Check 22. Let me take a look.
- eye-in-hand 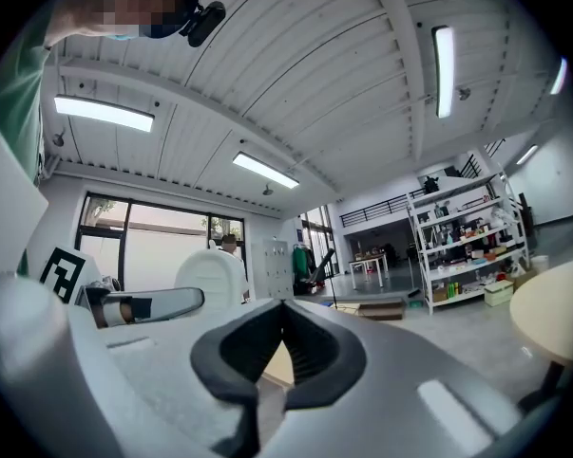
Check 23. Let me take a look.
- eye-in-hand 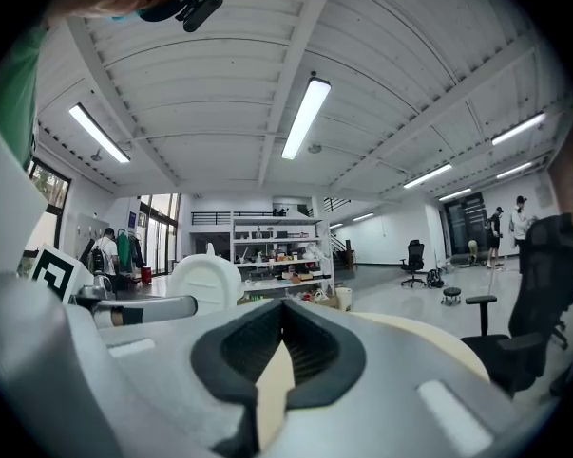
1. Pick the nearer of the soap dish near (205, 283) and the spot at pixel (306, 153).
the soap dish near (205, 283)
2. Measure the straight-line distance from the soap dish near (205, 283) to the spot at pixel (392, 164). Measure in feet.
approx. 11.9 feet
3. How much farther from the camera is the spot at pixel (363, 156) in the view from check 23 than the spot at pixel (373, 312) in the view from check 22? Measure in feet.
1.2 feet
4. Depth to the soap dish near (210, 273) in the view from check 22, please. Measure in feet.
approx. 0.6 feet
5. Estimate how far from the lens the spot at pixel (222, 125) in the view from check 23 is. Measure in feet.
approx. 5.2 feet
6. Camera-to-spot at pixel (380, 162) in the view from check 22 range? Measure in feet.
approx. 8.2 feet
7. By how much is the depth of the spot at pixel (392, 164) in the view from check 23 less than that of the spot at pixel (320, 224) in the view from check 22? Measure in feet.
10.8 feet
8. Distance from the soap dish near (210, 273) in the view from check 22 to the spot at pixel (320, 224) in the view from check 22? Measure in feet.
approx. 19.1 feet
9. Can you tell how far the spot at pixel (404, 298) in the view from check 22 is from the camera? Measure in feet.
approx. 7.0 feet
